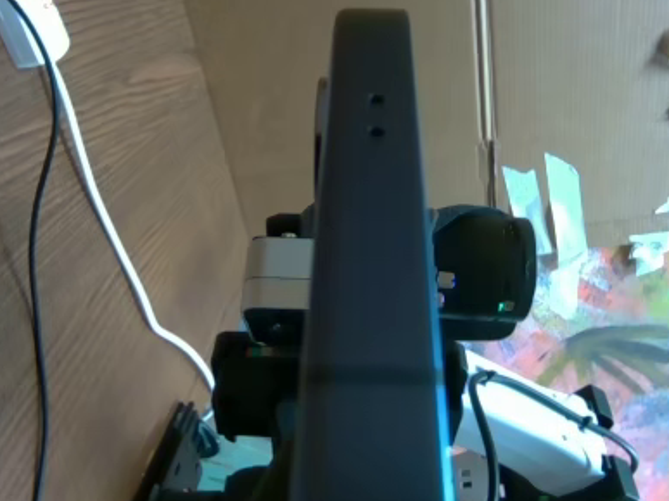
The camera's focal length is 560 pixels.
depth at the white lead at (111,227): 58 centimetres
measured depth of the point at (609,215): 96 centimetres
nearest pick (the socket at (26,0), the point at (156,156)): the socket at (26,0)
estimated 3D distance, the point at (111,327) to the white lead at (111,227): 10 centimetres
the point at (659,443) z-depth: 121 centimetres
